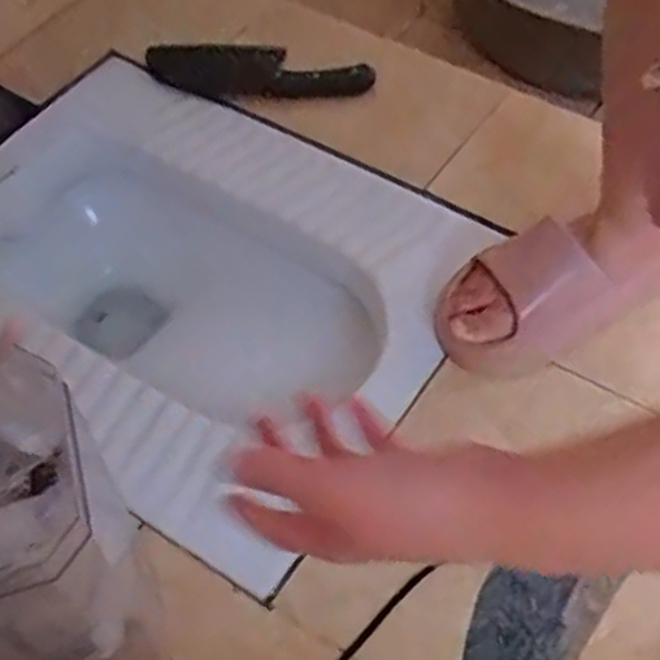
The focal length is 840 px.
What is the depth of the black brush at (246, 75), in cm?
91.1
